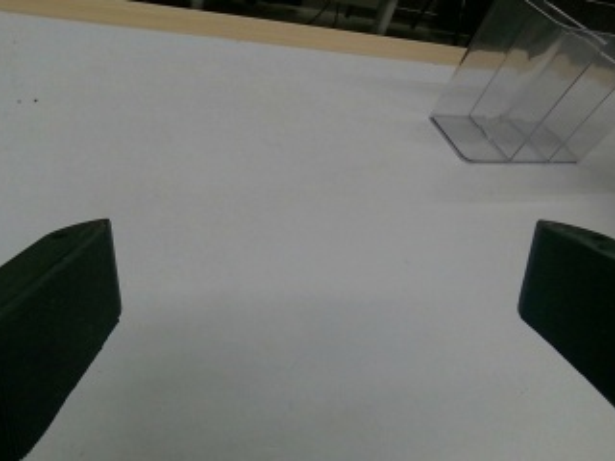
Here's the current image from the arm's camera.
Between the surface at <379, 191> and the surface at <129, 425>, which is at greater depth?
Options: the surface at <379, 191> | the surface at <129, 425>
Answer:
the surface at <379, 191>
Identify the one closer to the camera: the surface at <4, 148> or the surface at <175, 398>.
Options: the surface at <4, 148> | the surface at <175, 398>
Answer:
the surface at <175, 398>
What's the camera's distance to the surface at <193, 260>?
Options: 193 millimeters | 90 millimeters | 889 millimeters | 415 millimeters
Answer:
193 millimeters
